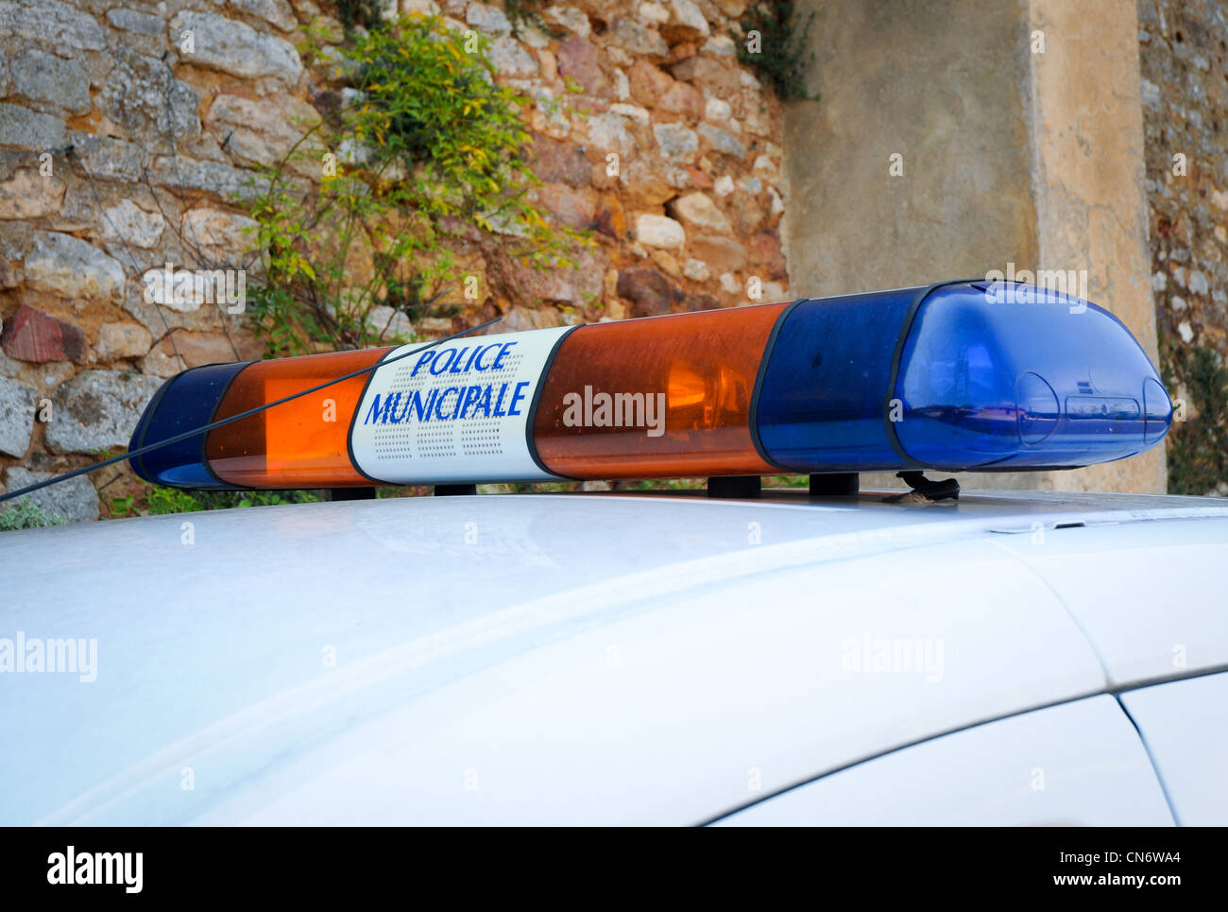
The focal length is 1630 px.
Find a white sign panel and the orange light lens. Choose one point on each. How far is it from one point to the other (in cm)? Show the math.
White sign panel: pixel (453, 411), depth ≈ 164.9 cm
Orange light lens: pixel (666, 375), depth ≈ 156.1 cm
Gap in the image plane ≈ 21.5 cm
Depth gap = 164.9 - 156.1 = 8.8 cm
Total distance = √(gap in the image plane² + depth gap²) = √(21.5² + 8.8²) = 23.2 cm
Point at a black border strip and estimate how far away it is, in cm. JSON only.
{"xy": [895, 371], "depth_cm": 139.8}
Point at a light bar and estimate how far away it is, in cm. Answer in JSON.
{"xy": [690, 400], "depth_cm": 153.1}
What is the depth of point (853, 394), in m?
1.415
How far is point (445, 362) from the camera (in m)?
1.705
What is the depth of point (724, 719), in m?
1.032
